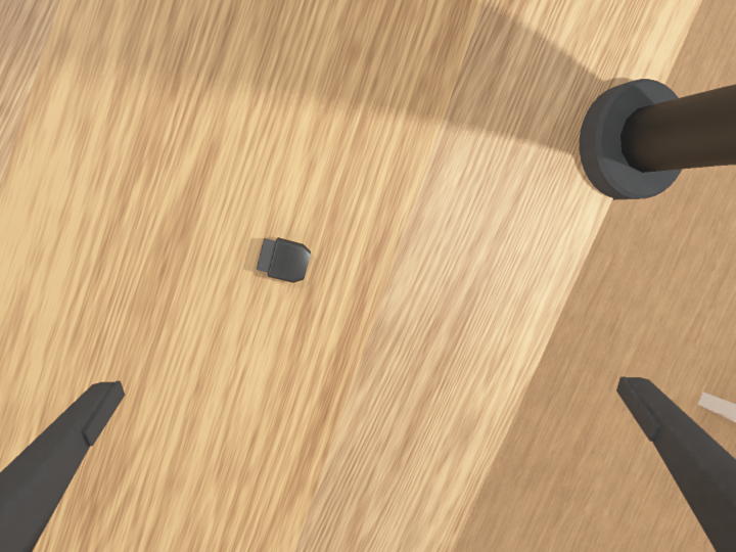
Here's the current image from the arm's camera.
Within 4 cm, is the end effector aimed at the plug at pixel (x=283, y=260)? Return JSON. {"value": false}
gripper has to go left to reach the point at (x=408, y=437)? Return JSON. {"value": false}
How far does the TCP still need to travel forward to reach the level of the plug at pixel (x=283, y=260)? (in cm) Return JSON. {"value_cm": 19.8}
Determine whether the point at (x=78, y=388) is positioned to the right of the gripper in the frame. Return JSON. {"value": false}
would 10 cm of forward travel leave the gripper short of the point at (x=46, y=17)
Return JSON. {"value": true}
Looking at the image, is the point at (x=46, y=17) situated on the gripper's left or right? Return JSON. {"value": "left"}
